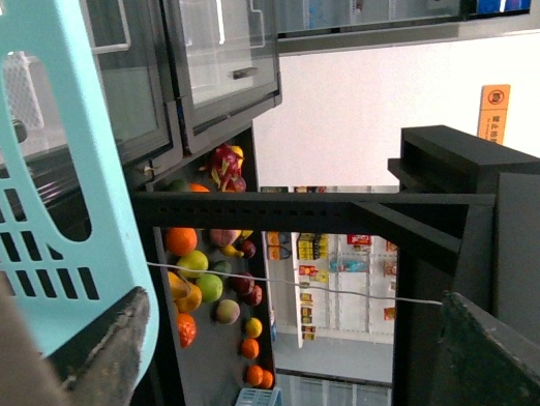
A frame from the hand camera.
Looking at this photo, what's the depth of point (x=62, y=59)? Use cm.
19.7
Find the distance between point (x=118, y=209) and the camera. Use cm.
23.3
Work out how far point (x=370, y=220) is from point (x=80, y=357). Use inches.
20.5
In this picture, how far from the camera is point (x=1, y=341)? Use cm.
6.0
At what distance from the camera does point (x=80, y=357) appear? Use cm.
7.2
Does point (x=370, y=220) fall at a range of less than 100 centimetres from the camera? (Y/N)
Y.
